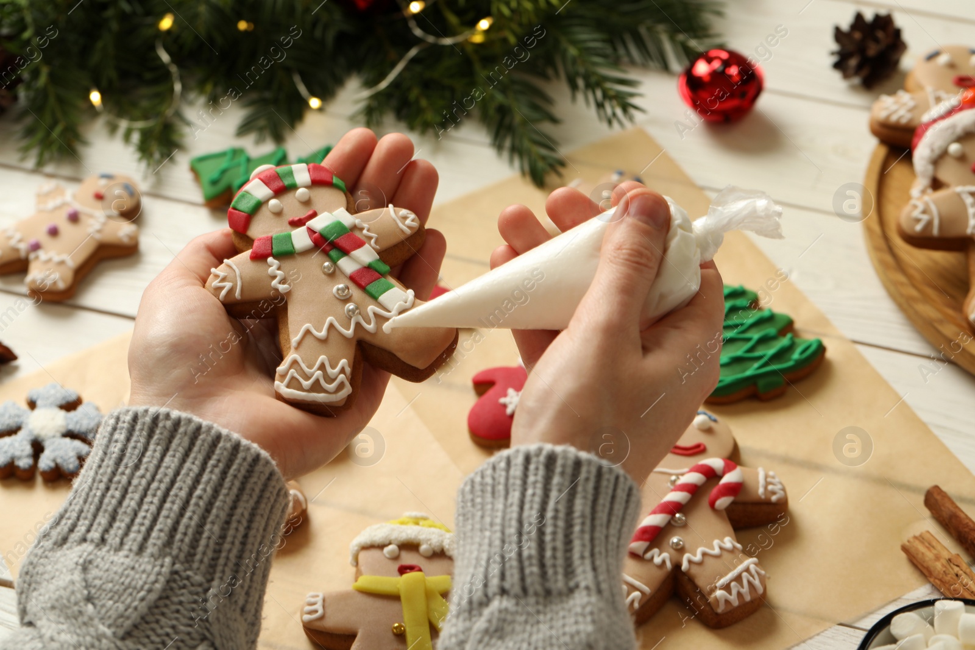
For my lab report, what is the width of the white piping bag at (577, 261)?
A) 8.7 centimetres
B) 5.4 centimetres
B) 5.4 centimetres
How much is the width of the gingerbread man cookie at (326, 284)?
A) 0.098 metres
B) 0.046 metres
A) 0.098 metres
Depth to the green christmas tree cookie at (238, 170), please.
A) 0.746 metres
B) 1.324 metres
A) 0.746 metres
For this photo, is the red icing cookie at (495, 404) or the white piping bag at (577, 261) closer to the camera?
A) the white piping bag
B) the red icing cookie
A) the white piping bag
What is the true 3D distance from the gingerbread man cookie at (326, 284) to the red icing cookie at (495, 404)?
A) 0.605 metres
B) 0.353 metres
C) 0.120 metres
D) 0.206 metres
C) 0.120 metres
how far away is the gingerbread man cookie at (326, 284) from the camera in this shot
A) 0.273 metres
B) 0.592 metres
B) 0.592 metres
